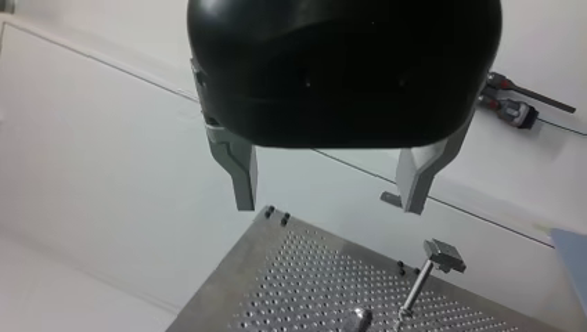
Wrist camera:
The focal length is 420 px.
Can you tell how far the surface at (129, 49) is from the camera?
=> 4.8 ft
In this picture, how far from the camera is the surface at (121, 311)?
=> 4.3 ft
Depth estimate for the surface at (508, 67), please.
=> 4.1 ft
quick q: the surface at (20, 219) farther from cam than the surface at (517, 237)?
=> yes
